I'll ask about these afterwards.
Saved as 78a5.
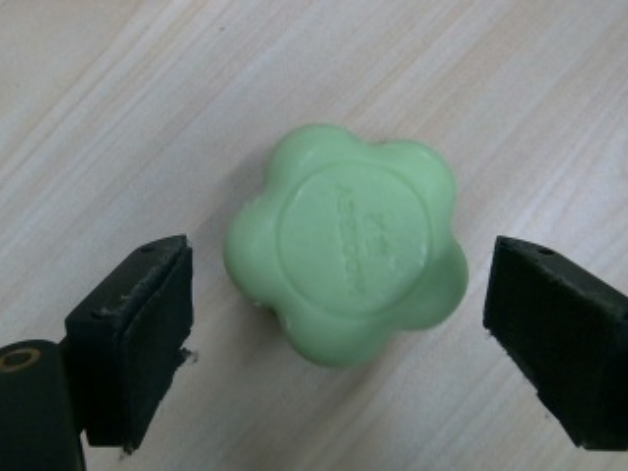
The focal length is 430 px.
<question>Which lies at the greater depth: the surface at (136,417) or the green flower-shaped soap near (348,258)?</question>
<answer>the green flower-shaped soap near (348,258)</answer>
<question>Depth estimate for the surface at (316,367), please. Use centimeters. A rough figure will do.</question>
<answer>about 14 centimetres</answer>
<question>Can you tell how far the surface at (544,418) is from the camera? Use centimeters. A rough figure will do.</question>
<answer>about 14 centimetres</answer>
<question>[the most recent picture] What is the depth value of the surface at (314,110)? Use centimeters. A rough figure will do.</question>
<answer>about 14 centimetres</answer>
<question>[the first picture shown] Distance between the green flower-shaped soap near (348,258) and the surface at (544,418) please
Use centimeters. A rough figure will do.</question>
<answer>about 9 centimetres</answer>
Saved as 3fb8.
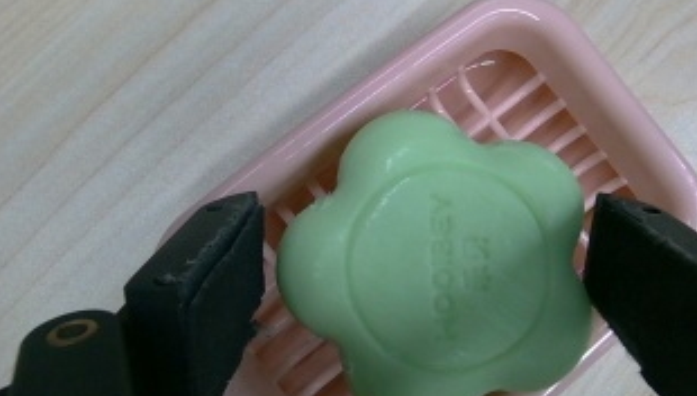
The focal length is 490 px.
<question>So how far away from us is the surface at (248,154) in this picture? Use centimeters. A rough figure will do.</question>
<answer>about 15 centimetres</answer>
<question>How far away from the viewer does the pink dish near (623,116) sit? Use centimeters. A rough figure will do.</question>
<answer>about 12 centimetres</answer>
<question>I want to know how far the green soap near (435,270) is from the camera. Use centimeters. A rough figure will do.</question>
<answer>about 9 centimetres</answer>
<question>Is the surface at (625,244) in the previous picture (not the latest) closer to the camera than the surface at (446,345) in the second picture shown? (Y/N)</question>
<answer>N</answer>
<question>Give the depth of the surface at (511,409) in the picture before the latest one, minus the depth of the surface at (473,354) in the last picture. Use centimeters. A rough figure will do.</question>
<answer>5 centimetres</answer>
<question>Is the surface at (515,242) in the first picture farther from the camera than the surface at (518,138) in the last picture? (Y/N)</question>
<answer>N</answer>
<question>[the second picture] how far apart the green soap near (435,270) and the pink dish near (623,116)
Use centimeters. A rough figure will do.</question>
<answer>about 7 centimetres</answer>
